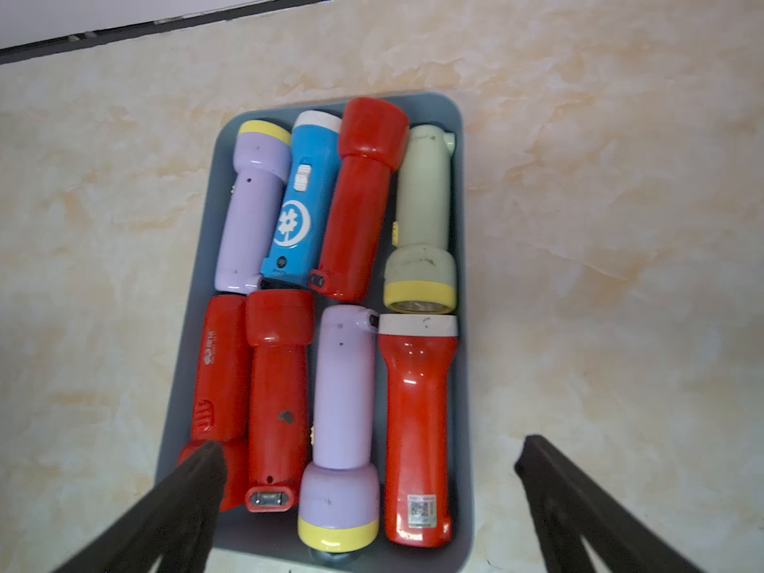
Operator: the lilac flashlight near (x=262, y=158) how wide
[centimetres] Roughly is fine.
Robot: ~3 centimetres
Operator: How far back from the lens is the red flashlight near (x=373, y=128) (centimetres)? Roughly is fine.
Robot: ~21 centimetres
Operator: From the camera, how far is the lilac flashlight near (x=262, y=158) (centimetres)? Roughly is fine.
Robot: ~23 centimetres
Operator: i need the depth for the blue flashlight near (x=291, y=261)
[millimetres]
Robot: ~217 millimetres
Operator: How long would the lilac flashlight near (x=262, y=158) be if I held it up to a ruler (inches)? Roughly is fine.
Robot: ~5 inches
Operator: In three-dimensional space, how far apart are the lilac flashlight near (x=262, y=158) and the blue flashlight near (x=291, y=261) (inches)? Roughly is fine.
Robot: ~3 inches
